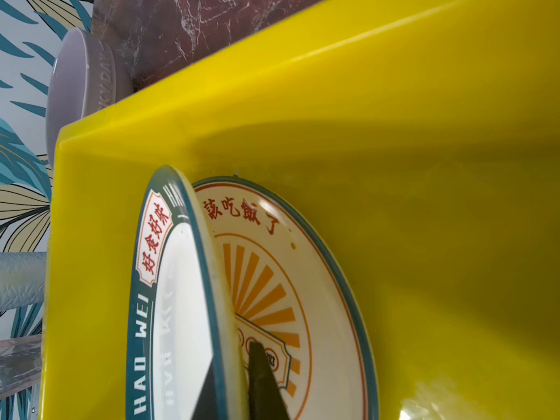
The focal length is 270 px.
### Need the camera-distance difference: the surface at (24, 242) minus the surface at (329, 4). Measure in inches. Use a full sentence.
Along the optical axis, the surface at (24, 242) lies beyond the surface at (329, 4) by 14.9 inches.

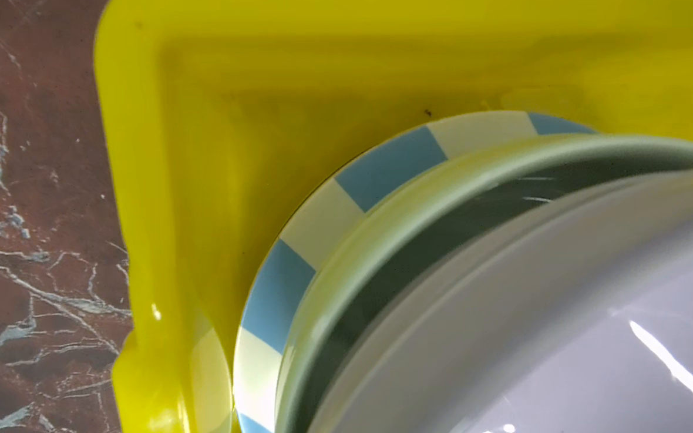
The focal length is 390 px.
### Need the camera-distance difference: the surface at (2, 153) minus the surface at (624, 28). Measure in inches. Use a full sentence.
Along the optical axis, the surface at (2, 153) lies beyond the surface at (624, 28) by 2.4 inches.

